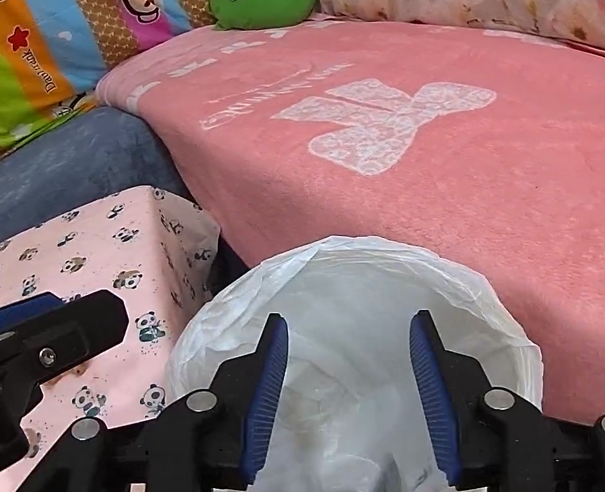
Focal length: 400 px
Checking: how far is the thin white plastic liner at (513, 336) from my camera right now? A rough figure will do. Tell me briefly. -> Estimated at 9 inches.
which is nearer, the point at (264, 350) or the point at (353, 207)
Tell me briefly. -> Looks like the point at (264, 350).
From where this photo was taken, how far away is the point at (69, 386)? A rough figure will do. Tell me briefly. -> 11 inches.
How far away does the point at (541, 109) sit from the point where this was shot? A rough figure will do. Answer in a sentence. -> It's 17 inches away.
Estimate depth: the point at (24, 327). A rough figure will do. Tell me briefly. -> Depth: 4 inches.
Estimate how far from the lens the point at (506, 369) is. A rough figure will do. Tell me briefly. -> About 10 inches.
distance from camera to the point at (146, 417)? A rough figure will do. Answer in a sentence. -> I'd say 10 inches.
